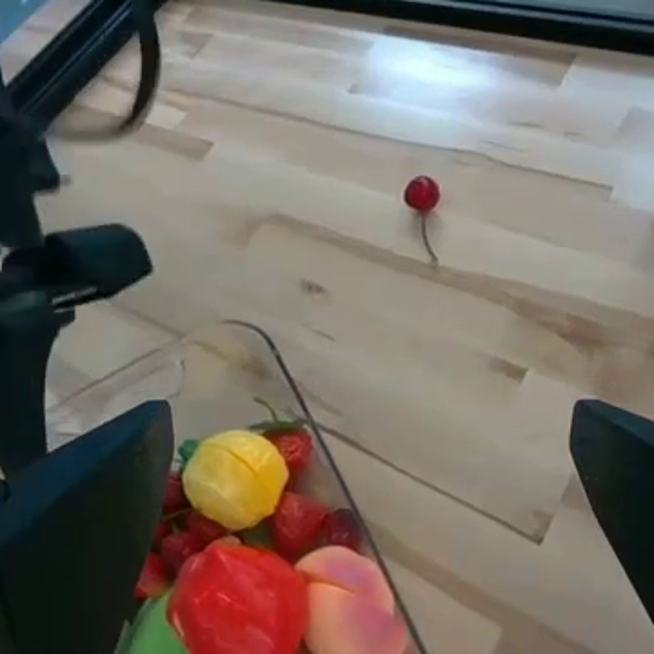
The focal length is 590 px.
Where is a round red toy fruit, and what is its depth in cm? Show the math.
Location: (237, 611)
Edges: (171, 598), (306, 598)
Span in pixels = 306 - 171 = 135 px
True span: about 5.8 cm
Distance = focal length * true span / span in pixels = 590 * 5.8 / 135 = 25.3 cm
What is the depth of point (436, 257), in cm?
40.1
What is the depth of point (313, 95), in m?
0.515
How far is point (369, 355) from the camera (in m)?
0.378
